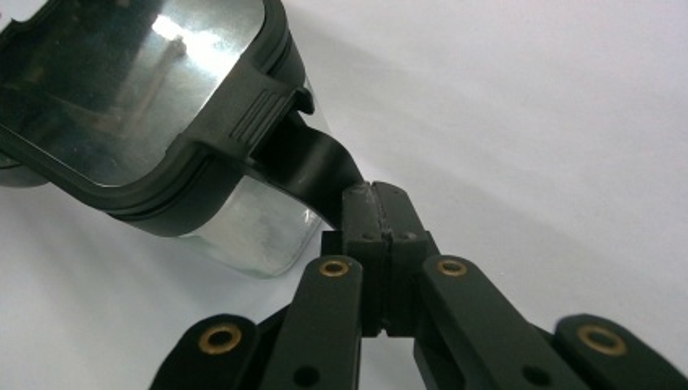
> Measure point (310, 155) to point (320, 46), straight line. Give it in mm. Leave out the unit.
156
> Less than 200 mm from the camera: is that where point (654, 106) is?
yes
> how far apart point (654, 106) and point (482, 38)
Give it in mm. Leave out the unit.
82
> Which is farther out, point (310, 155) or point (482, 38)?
point (482, 38)
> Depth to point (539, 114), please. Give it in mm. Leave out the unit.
159
